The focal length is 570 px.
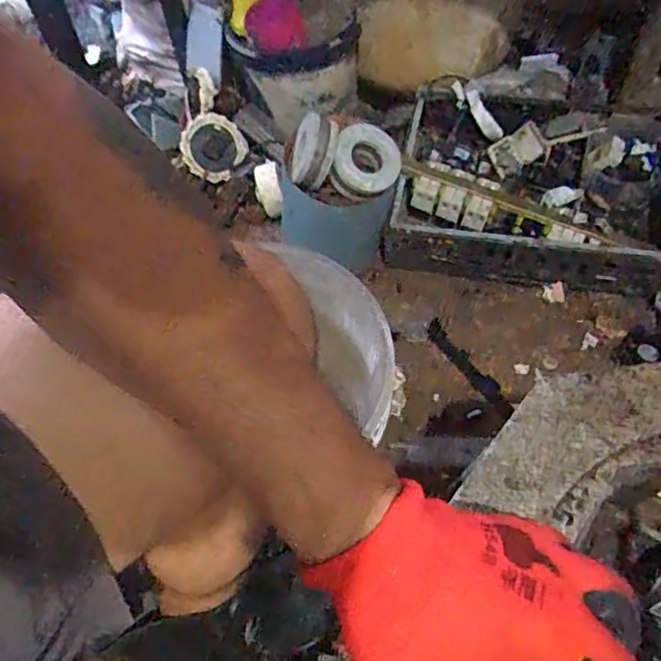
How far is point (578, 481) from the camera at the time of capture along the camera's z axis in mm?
354

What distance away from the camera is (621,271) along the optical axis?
2.783 feet

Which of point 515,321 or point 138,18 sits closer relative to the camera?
point 515,321

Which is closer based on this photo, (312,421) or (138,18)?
(312,421)

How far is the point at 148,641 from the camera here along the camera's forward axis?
0.631m

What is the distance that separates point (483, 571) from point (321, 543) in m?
0.066

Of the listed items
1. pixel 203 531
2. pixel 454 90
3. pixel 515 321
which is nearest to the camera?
pixel 203 531

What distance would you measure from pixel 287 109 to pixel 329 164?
276mm

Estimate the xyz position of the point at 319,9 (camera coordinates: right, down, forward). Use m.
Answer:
(-0.019, -0.587, 1.110)

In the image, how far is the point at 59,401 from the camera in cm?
29.7

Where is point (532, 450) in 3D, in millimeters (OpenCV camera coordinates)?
(134, 80, 372)

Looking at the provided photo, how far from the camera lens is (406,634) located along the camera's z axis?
0.699ft

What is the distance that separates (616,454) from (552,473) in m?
0.046

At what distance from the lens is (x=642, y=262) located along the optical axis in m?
0.831

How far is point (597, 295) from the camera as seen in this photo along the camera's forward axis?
2.878ft

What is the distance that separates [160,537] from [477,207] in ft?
2.407

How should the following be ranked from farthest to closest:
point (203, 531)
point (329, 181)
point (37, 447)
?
point (329, 181) > point (203, 531) > point (37, 447)

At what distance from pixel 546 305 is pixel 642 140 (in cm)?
32.9

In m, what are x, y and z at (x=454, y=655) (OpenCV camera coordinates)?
(0.047, 0.123, 0.206)

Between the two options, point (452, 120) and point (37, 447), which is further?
point (452, 120)

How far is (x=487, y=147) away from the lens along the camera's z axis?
103.0 cm

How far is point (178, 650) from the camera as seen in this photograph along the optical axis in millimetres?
623

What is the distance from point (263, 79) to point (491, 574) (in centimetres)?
95.2
